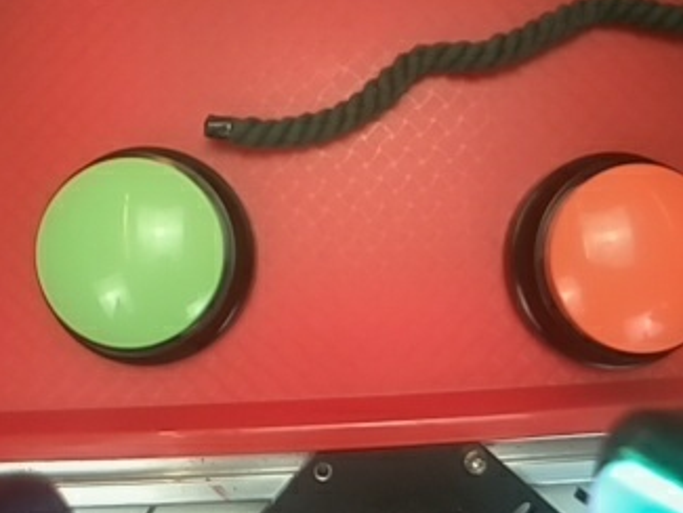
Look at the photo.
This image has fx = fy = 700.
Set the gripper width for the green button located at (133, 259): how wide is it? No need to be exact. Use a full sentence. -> The breadth of the green button located at (133, 259) is about 69 mm.
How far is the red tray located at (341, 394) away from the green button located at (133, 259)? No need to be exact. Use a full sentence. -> The direct distance between the red tray located at (341, 394) and the green button located at (133, 259) works out to 99 mm.
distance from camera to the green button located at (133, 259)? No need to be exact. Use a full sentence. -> From the lens, the green button located at (133, 259) is about 249 mm away.
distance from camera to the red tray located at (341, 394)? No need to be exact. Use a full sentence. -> The red tray located at (341, 394) lies at roughly 284 mm from the camera.
